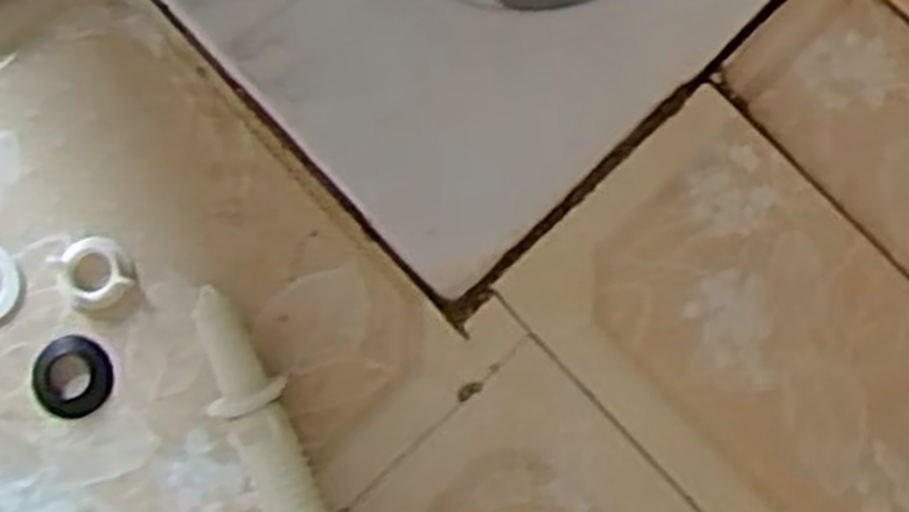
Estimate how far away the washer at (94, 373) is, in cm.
52.0
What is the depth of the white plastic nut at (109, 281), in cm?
53.4
